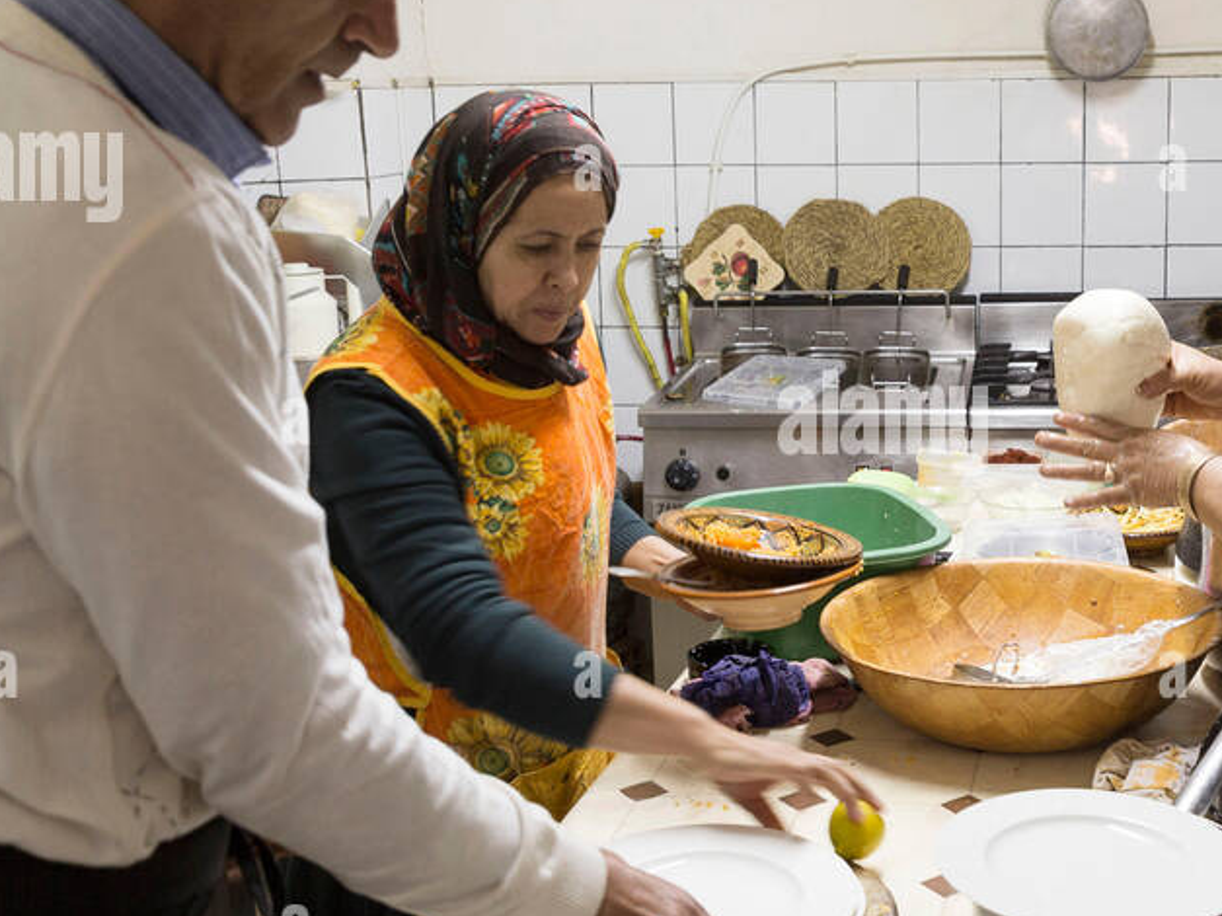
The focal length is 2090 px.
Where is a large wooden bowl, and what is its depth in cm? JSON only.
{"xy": [1020, 616], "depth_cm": 255.0}
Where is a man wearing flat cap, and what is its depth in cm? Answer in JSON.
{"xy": [75, 554], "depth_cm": 130.5}
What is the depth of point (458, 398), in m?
2.072
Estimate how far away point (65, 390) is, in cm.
126.6
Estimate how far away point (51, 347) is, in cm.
126.4
